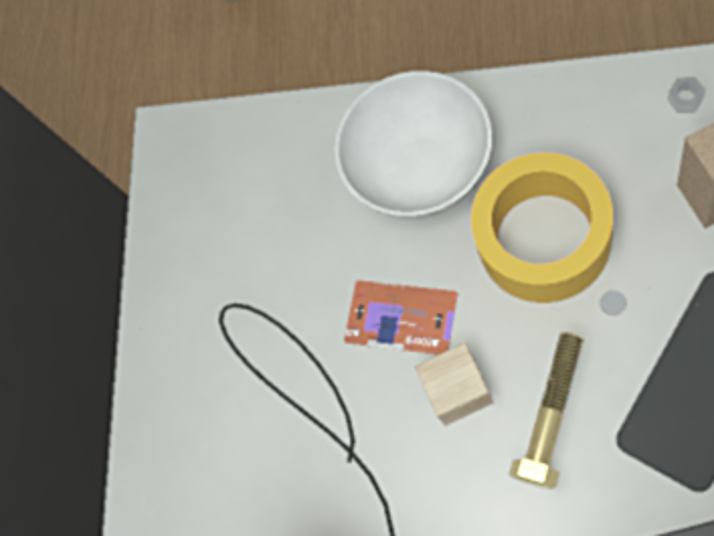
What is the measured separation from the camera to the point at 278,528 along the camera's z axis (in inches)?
28.61

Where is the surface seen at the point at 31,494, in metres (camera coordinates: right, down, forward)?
(-0.285, 0.200, 0.861)

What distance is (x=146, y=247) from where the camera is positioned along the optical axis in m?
0.837

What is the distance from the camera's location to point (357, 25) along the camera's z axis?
78.66 inches

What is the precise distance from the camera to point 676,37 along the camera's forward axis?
1.814m

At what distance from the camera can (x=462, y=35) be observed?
6.332ft

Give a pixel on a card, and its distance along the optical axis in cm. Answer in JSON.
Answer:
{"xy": [401, 316], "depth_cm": 75.9}

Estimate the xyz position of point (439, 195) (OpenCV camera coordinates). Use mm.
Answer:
(69, -60, 782)

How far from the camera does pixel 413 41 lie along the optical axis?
195.2 centimetres

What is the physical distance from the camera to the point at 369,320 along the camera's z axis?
2.508 feet

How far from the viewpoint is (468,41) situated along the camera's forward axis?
1.922m
